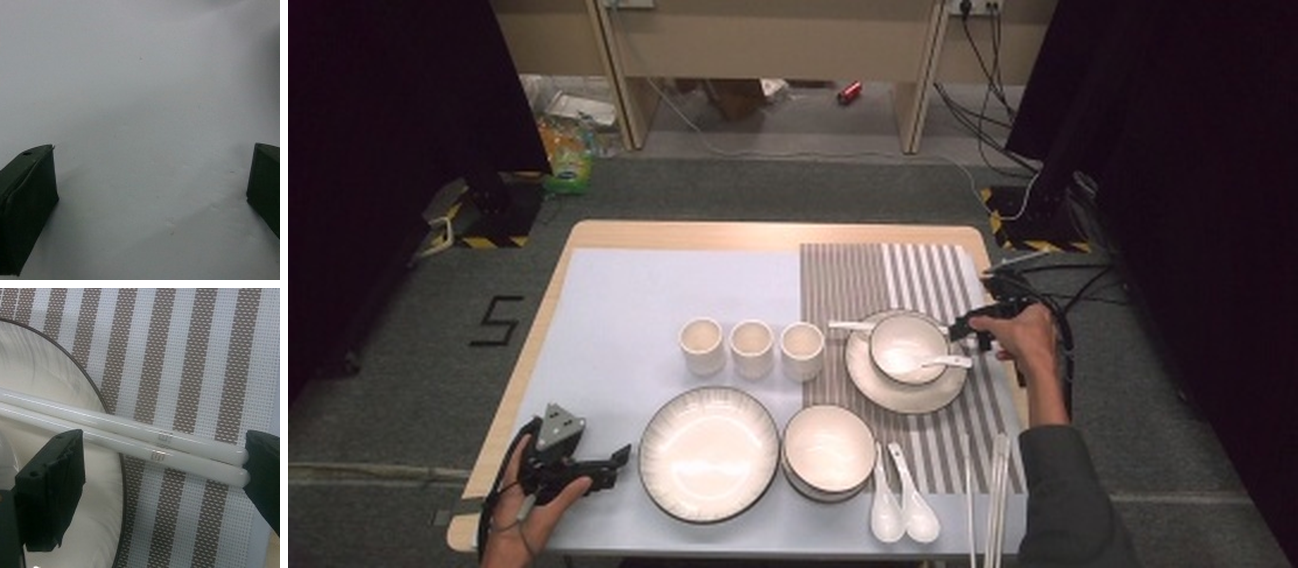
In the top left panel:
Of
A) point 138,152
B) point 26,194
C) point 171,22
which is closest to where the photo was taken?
point 26,194

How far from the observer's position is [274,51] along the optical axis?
145mm

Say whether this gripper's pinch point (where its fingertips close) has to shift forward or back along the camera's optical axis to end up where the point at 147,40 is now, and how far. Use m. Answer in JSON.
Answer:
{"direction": "forward", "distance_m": 0.035}

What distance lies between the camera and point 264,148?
0.273 ft

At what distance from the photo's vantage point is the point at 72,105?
0.412ft

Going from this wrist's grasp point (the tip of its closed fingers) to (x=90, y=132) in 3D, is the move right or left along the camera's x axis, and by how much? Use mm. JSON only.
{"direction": "left", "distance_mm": 29}

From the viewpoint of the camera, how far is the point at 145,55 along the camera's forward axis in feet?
0.467

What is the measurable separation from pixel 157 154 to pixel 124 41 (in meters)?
0.075

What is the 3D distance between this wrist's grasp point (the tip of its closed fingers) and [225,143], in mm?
33

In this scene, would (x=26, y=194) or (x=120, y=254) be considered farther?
(x=120, y=254)

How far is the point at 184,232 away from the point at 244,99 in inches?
2.85

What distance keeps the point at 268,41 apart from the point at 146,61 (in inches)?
2.89

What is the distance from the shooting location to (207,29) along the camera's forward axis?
0.154m

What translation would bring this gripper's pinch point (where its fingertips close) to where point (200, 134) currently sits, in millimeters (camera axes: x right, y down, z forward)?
(22, -10, 4)

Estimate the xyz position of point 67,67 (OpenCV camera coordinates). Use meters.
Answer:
(-0.040, -0.040, 0.138)

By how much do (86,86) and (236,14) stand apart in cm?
10.6

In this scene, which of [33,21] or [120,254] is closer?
[120,254]

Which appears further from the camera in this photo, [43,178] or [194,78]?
[194,78]

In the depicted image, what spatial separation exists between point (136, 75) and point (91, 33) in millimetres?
43

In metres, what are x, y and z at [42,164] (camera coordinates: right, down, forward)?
(-0.031, 0.008, 0.080)

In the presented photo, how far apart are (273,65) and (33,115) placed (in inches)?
5.09

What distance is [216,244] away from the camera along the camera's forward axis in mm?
95

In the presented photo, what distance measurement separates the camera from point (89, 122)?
0.121 metres

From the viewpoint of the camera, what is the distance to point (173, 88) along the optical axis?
131 mm

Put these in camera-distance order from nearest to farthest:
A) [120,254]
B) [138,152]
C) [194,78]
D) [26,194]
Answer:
[26,194]
[120,254]
[138,152]
[194,78]

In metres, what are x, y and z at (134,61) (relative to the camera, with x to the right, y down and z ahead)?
(-0.003, -0.044, 0.140)

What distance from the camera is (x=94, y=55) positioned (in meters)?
0.142
